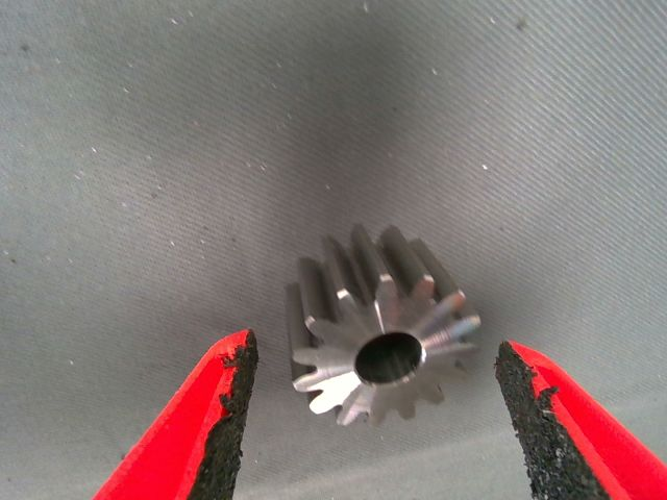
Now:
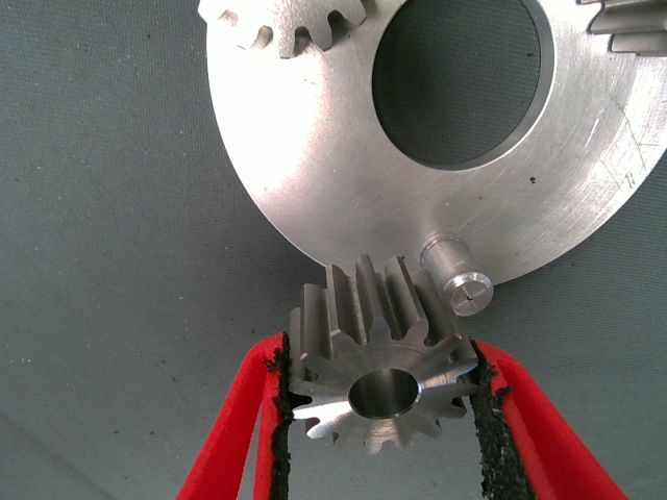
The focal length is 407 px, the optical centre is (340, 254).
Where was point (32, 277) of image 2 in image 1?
out of view
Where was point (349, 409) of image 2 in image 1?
moved
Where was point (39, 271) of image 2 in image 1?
out of view
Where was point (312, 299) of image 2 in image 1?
on the gripper
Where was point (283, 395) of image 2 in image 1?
on the gripper
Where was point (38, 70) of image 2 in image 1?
out of view
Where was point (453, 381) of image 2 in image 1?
on the gripper
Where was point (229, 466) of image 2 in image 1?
on the gripper
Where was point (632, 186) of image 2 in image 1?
out of view
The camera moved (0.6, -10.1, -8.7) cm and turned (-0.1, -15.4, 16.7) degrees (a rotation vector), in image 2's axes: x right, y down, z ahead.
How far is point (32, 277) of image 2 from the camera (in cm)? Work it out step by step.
In image 1: out of view, so can't triangulate
Depth by eye ≈ 13.3 cm
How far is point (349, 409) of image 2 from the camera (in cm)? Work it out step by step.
In image 1: it moved, so can't triangulate
Depth by eye ≈ 8.7 cm
